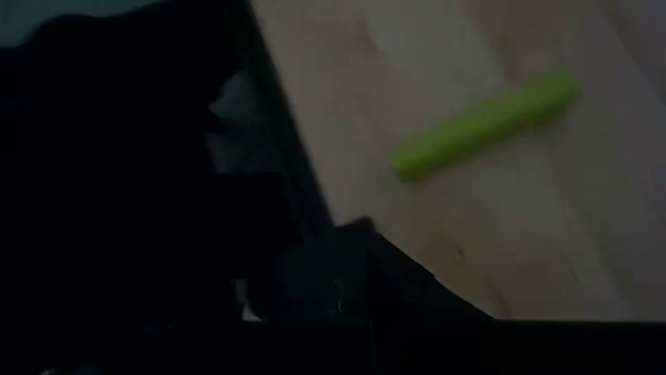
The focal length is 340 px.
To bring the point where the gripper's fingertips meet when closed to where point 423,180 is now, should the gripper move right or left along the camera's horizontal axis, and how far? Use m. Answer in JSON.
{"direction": "right", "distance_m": 0.032}

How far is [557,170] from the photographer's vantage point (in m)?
0.147

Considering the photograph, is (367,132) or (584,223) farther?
(367,132)

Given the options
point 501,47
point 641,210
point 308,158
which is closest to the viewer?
point 641,210

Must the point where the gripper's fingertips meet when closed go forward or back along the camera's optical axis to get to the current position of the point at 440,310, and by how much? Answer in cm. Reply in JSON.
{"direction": "back", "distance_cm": 4.9}

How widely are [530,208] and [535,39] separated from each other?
7.9 centimetres

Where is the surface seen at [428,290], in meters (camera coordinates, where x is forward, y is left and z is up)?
(0.068, -0.019, -0.020)

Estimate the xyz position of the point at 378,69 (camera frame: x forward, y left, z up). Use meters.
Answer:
(0.180, -0.022, 0.064)

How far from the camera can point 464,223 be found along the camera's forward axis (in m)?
0.158

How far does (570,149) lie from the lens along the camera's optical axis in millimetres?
146

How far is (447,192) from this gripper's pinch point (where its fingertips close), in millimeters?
70

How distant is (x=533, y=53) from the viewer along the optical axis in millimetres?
154

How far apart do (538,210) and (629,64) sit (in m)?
0.072

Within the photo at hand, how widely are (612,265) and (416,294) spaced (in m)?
0.120

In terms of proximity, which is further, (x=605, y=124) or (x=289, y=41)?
(x=289, y=41)

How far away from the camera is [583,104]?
146mm

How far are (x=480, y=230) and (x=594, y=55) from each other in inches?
3.57

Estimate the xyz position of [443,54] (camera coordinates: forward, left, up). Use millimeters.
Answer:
(169, -54, 68)

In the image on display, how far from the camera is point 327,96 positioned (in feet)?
0.622

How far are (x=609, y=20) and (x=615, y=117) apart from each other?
0.043 m

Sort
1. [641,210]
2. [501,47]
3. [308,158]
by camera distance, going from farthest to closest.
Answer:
[308,158] → [501,47] → [641,210]

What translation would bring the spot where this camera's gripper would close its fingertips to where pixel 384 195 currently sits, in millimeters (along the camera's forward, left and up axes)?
(64, -14, 15)

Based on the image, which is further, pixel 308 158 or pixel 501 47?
pixel 308 158

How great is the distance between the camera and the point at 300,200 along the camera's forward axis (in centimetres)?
18.7

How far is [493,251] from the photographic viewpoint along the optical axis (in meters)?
0.153

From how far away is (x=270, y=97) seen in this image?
203 millimetres

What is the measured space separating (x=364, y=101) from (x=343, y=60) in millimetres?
28
